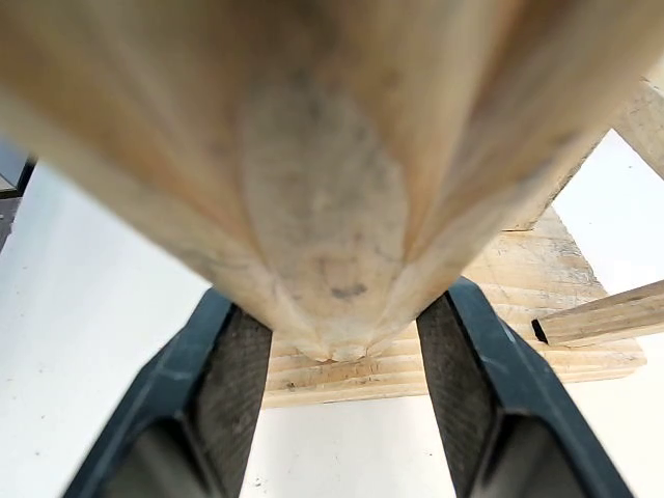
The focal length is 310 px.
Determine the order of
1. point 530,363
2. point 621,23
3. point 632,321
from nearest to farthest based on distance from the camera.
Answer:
point 621,23 → point 530,363 → point 632,321

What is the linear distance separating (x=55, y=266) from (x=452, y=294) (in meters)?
0.261

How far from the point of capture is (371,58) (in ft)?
0.121

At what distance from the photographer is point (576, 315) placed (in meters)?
0.144

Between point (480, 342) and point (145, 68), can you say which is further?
point (480, 342)

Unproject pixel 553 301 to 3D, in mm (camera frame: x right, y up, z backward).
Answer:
(119, -22, -173)

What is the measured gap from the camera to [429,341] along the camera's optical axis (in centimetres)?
7.9

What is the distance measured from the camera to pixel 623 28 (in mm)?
36

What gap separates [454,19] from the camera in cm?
3.5

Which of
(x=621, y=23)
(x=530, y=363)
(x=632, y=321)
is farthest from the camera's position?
(x=632, y=321)

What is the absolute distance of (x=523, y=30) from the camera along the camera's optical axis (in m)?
0.036

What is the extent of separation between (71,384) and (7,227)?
14.4 centimetres

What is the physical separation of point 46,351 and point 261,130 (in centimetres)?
22.3

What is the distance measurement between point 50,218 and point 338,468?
0.875 ft

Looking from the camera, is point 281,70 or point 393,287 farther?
point 393,287

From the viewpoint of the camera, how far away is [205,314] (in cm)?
6.7

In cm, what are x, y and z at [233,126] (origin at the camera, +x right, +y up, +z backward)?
(-1.4, 1.8, -4.2)

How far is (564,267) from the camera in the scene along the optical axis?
0.192 meters

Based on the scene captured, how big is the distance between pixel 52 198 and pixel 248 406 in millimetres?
280

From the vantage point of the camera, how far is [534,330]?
16.0cm

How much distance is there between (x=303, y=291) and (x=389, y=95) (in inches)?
1.51

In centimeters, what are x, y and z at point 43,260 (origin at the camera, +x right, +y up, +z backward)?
(-20.2, 0.0, -21.6)

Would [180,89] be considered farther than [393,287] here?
No
